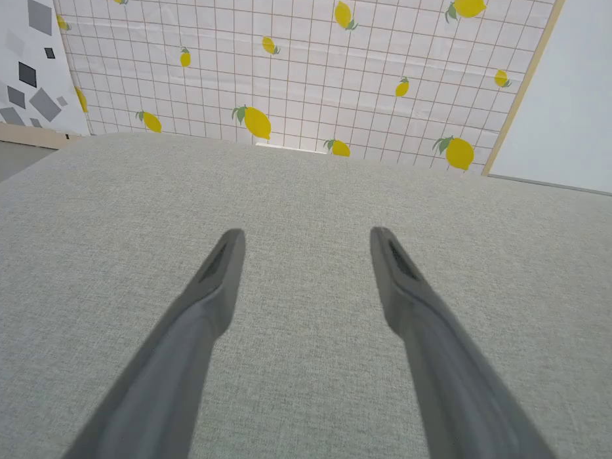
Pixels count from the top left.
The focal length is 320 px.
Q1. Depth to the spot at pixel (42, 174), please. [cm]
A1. Maybe 33.6 centimetres.

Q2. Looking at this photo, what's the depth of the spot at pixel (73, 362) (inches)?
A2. 7.0 inches.

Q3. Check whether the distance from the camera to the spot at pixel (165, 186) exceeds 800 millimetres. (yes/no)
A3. No.

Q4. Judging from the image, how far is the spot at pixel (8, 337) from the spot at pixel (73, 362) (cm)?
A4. Approximately 4.9 centimetres.

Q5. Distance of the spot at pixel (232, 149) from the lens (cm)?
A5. The spot at pixel (232, 149) sits about 42.7 centimetres away.

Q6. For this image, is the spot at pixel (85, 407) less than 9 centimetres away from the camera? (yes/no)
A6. No.

